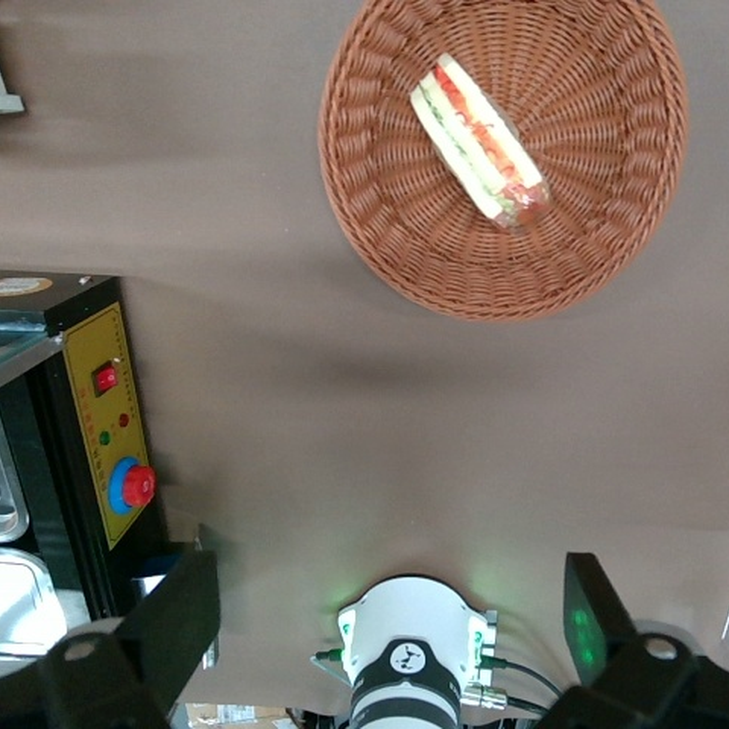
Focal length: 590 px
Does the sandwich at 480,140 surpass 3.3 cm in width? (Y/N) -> Y
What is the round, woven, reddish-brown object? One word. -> Basket
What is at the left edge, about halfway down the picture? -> It is a black machine with a yellow control panel.
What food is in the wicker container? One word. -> Sandwich
